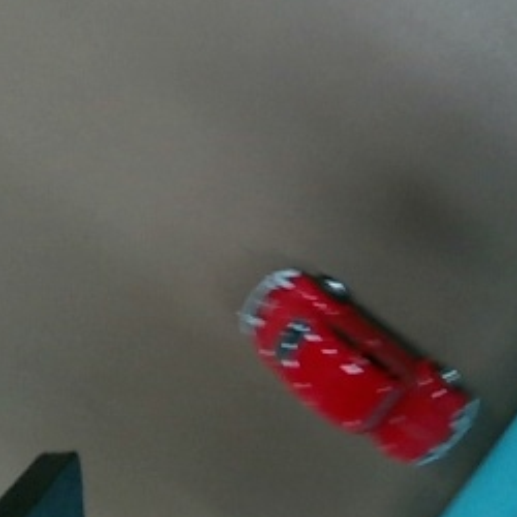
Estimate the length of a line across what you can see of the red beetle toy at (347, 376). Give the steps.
Actual size ≈ 4.9 cm
Opposite edges: (320, 412), (386, 327)
Size in pixels = √((386 − 320)² + (412 − 327)²) = 108 px
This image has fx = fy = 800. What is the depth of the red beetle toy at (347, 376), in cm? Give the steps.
Distance from the camera = focal length × actual size / size in pixels = 800 × 4.9 / 108 = 36.3 cm
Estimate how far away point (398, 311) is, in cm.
39.5
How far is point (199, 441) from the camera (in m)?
0.422
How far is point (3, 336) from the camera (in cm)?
41.9
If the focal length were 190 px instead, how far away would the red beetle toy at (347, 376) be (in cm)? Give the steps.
Distance from the camera = focal length × actual size / size in pixels = 190 × 4.9 / 108 = 8.6 cm
